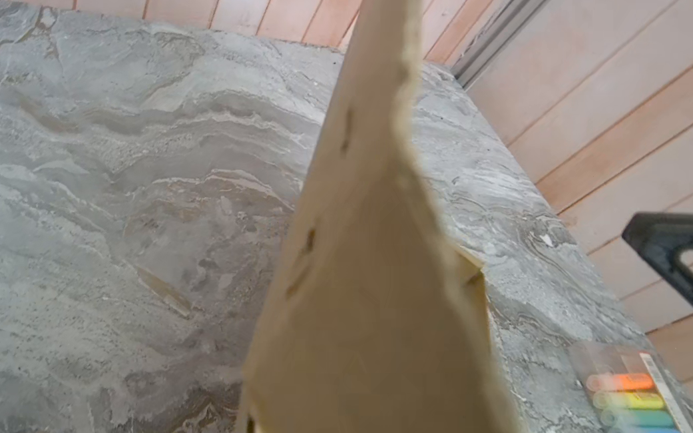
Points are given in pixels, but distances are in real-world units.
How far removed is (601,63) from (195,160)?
606 mm

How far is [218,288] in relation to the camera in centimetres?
31.2

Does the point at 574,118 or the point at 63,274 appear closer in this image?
the point at 63,274

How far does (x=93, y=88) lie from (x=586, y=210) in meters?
0.686

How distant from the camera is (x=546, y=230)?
66.7cm

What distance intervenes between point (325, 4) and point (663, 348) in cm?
61.1

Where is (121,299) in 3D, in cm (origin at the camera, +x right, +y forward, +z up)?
(-14.5, 26.3, -5.0)

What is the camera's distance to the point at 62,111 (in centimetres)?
31.4

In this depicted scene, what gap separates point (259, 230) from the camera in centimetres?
36.8

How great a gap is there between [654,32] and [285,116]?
0.504 meters

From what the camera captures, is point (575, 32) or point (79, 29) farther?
point (575, 32)

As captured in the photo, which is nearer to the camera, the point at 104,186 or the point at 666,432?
the point at 104,186

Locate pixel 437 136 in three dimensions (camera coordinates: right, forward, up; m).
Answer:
(0.109, 0.645, 0.096)

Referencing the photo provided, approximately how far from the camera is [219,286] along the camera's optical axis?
0.314 m

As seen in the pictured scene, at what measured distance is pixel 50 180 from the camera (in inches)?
10.94

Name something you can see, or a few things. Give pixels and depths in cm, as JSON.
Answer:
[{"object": "highlighter pack", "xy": [636, 400], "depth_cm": 52.4}]

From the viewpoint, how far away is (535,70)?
0.783 meters

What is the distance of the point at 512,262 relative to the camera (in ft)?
1.882
